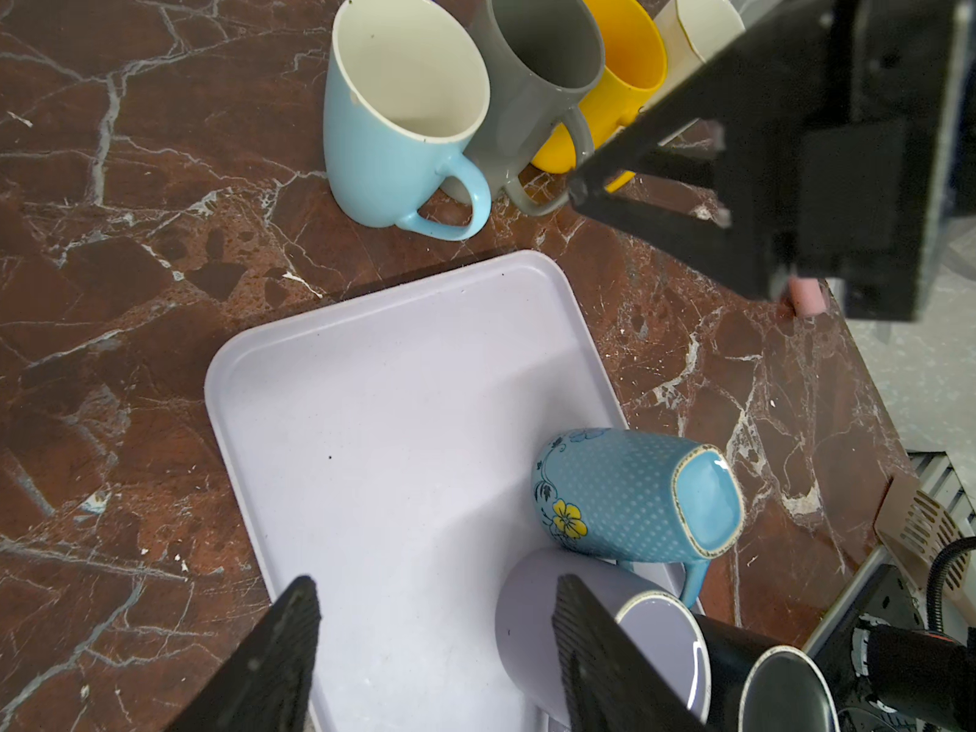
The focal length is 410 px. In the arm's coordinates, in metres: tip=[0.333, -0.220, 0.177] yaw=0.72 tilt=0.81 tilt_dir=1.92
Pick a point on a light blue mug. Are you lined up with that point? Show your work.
Light blue mug: pixel (405, 77)
Where the gripper would land if lowered vertically: (333, 534)
Error right in the image ≈ 0.018 m
Error up in the image ≈ 0.253 m
Image right, in the arm's axes = (cos(yaw), sin(yaw)) = (cos(0.72), sin(0.72)) = (0.752, 0.659)
Image up, in the arm's axes = (-sin(yaw), cos(yaw)) = (-0.659, 0.752)
Move = error right × image right + error up × image up = 0.018 × (0.752, 0.659) + 0.253 × (-0.659, 0.752) = (-0.153, 0.202) m
Goal = tip + move = (0.333, -0.220) + (-0.153, 0.202) = (0.180, -0.018) m
Distance to move = √((-0.153)² + 0.202²) = 0.253 m
Lined up (within 0.02 m)? 0.253 ≥ 0.02, so no
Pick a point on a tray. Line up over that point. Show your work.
Tray: pixel (388, 405)
Where the gripper would land if lowered vertically: (333, 534)
Error right in the image ≈ 0.031 m
Error up in the image ≈ 0.074 m
Image right, in the arm's axes = (cos(yaw), sin(yaw)) = (cos(0.72), sin(0.72)) = (0.752, 0.659)
Image up, in the arm's axes = (-sin(yaw), cos(yaw)) = (-0.659, 0.752)
Move = error right × image right + error up × image up = 0.031 × (0.752, 0.659) + 0.074 × (-0.659, 0.752) = (-0.025, 0.076) m
Goal = tip + move = (0.333, -0.220) + (-0.025, 0.076) = (0.308, -0.144) m
Distance to move = √((-0.025)² + 0.076²) = 0.080 m
Lined up before moving (within 0.02 m)? 0.080 ≥ 0.02, so no
